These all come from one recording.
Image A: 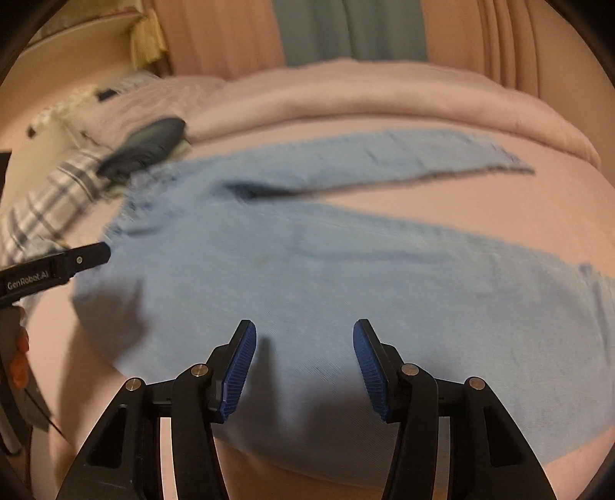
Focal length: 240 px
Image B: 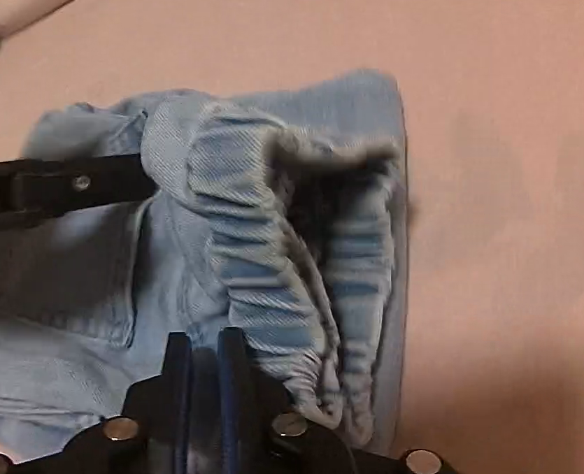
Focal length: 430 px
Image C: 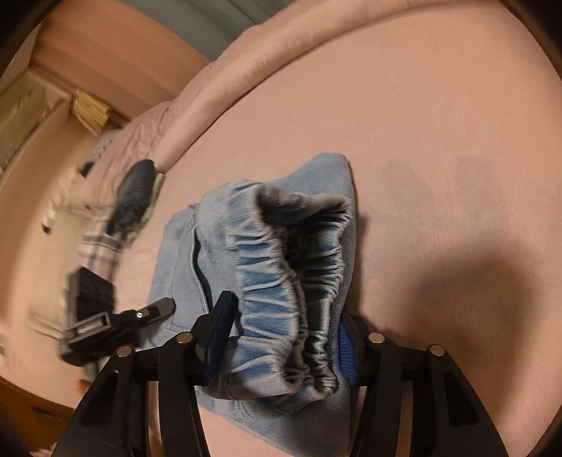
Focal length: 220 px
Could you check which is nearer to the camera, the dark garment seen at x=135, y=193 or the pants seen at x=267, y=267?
The pants.
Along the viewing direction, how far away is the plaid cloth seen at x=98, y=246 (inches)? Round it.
23 inches.
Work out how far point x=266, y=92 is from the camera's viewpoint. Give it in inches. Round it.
13 inches.
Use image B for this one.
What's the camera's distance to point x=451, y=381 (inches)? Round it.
4 inches.
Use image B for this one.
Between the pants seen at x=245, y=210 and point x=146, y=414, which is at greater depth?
The pants seen at x=245, y=210.
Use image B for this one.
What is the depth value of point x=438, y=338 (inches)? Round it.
5 inches.
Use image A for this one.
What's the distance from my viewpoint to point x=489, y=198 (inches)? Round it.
8 inches.
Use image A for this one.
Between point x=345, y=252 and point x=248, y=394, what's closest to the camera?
Point x=248, y=394.
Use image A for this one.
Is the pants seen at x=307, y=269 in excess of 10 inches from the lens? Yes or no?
No.
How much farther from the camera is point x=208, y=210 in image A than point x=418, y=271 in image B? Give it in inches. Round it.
4 inches.
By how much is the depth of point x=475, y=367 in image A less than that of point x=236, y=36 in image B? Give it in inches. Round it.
6 inches.
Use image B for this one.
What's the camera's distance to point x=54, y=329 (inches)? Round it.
6 inches.
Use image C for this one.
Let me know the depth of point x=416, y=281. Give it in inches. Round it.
3 inches.
